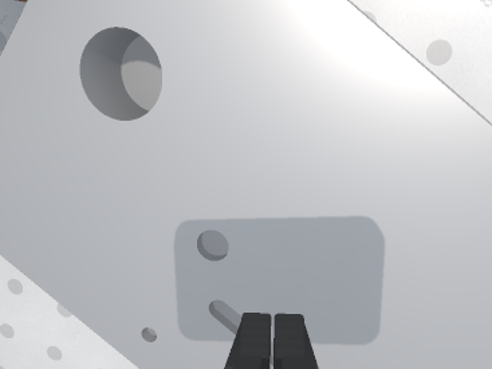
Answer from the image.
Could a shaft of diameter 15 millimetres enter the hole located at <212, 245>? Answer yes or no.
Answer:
no
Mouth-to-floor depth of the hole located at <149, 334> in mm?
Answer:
4 millimetres
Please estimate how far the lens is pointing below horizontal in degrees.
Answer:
70°
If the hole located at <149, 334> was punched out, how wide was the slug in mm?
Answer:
5 millimetres
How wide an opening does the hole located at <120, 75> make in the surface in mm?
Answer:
24 millimetres
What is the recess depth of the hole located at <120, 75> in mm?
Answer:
23 millimetres
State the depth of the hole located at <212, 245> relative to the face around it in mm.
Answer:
4 millimetres
